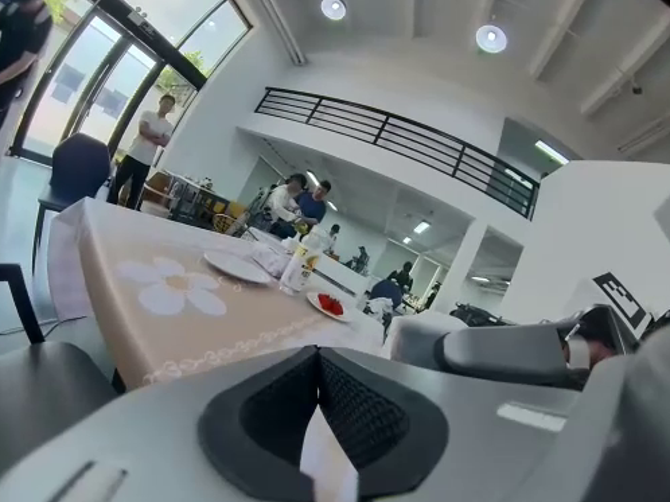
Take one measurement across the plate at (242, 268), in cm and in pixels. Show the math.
Actual span ≈ 17.5 cm
Opposite edges: (203, 256), (271, 278)
Apparent span = √((271 − 203)² + (278 − 256)²) = 71 px
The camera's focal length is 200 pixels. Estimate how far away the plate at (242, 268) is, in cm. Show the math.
Depth = focal length × actual span ÷ apparent span = 200 × 17.5 ÷ 71 = 49.3 cm
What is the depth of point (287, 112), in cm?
402.6
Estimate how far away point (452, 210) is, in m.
3.211
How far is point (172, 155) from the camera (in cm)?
318.0
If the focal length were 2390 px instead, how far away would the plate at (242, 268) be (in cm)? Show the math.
Depth = focal length × actual span ÷ apparent span = 2390 × 17.5 ÷ 71 = 589.1 cm
